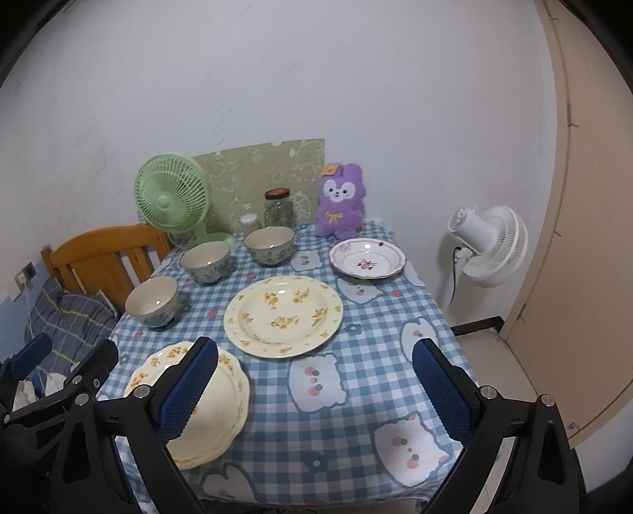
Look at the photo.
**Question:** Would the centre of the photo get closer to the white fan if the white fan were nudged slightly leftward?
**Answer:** Yes

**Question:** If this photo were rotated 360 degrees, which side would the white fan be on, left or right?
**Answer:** Right

